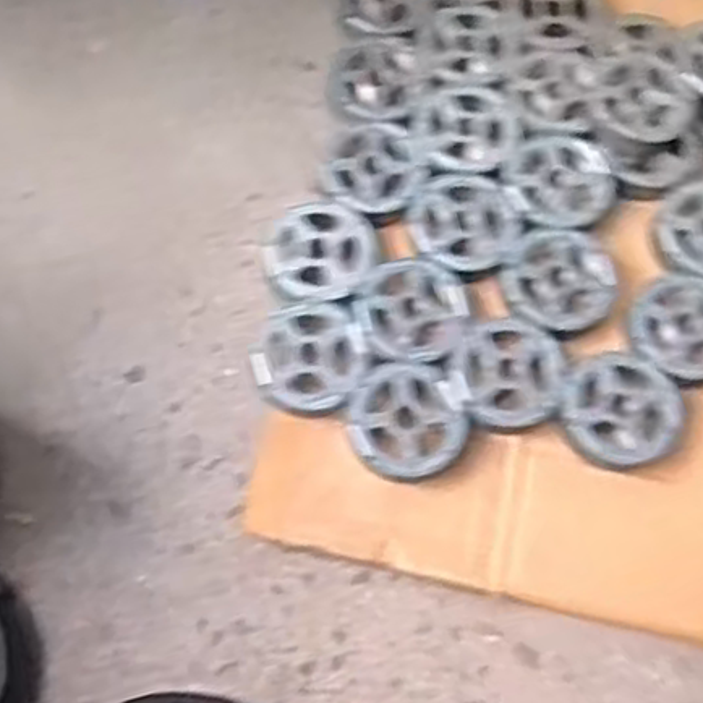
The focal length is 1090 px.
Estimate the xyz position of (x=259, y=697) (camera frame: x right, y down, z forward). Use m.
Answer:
(-0.060, 0.224, 0.731)

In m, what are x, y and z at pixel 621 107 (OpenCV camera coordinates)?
(0.204, -0.184, 0.814)

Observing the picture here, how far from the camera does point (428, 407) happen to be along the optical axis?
754mm

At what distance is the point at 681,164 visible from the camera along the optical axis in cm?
81.9

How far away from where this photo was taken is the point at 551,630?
746mm

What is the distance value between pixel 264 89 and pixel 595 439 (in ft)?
1.272

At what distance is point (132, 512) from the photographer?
30.39 inches

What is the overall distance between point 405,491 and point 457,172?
0.240 meters

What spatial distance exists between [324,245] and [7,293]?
0.243 metres

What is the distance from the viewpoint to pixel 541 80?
2.754 ft

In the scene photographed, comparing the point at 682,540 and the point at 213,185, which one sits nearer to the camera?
the point at 682,540

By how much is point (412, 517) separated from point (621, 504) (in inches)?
5.77

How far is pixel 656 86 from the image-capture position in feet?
2.659

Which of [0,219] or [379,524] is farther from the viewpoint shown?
[0,219]

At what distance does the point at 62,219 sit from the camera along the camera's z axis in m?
0.838

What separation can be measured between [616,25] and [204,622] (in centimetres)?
55.6

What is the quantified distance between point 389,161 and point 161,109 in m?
0.196

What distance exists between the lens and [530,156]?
0.813 metres

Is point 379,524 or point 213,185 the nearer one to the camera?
point 379,524

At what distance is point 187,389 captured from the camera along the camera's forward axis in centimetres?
79.5

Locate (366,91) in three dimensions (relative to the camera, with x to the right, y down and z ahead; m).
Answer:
(0.012, -0.204, 0.839)
